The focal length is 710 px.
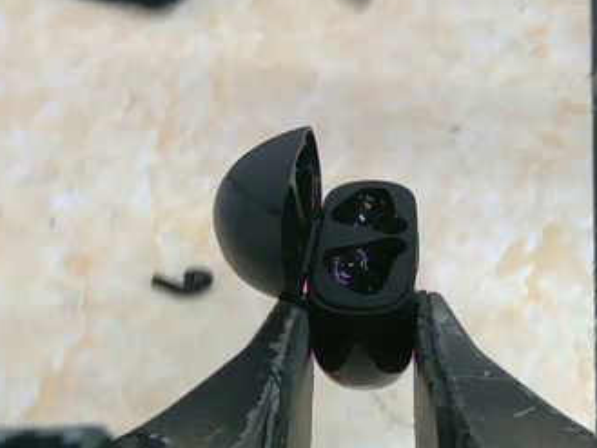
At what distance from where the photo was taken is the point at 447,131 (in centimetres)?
44.2

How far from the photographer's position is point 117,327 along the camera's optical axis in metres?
0.370

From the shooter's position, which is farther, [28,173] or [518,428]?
[28,173]

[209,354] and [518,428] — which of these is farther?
[209,354]

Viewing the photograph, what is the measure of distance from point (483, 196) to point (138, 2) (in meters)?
0.323

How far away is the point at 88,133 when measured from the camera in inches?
18.54

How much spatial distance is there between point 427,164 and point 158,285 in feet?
0.563

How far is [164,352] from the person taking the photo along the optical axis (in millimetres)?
358

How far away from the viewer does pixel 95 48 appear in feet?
1.747

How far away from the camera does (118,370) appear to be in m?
0.354

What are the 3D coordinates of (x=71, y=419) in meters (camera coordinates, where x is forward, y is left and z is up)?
(0.340, 0.105, -0.091)

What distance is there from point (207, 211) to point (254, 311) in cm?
7.7

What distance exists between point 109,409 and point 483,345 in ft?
0.591

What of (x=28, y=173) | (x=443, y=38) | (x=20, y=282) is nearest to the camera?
(x=20, y=282)

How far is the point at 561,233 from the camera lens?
1.250 ft

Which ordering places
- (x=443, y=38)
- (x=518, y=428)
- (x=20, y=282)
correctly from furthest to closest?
(x=443, y=38) > (x=20, y=282) > (x=518, y=428)

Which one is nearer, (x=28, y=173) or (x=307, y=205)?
(x=307, y=205)

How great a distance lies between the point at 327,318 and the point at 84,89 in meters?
0.418

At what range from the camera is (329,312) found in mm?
126

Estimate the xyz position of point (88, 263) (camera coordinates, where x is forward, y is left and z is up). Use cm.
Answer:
(39.9, 11.4, -2.2)

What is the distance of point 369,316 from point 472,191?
29.9 centimetres

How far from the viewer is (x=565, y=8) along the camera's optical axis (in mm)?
518

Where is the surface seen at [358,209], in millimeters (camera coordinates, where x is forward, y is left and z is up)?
(153, -13, 3)
